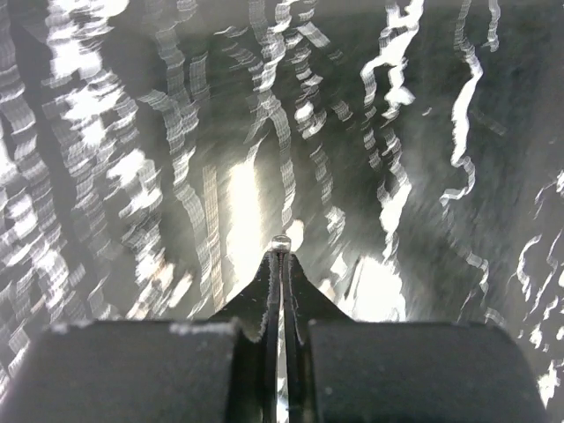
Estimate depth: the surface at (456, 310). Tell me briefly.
Relative to the camera, the surface at (456, 310) sits at a depth of 23 centimetres.

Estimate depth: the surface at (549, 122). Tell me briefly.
Relative to the camera, the surface at (549, 122) sits at a depth of 19 centimetres.

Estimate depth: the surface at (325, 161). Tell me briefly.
Relative to the camera, the surface at (325, 161) sits at a depth of 22 centimetres.

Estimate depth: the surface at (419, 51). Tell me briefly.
Relative to the camera, the surface at (419, 51) sits at a depth of 20 centimetres.

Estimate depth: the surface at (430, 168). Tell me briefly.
Relative to the camera, the surface at (430, 168) sits at a depth of 21 centimetres.

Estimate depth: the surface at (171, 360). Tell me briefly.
Relative to the camera, the surface at (171, 360) sits at a depth of 3 centimetres.

